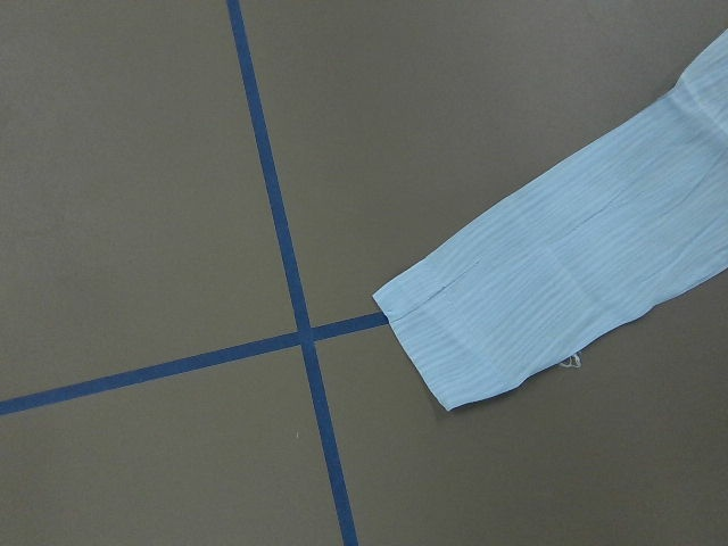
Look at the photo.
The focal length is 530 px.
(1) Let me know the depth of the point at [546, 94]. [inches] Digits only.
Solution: 16.4
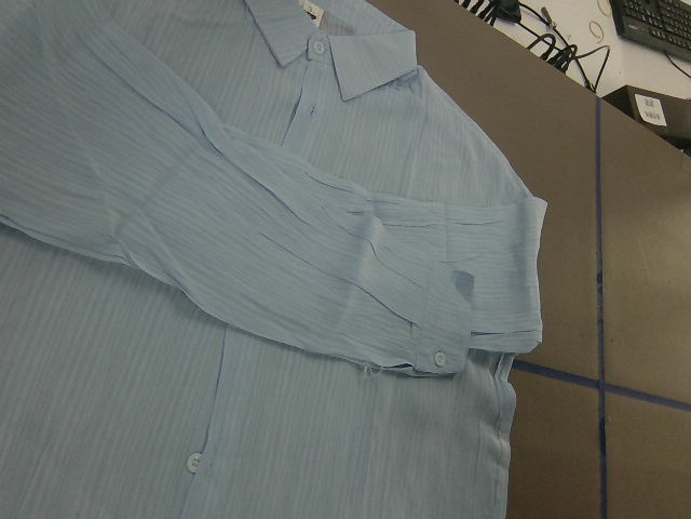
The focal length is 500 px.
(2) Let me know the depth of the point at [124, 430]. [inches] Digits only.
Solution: 12.8
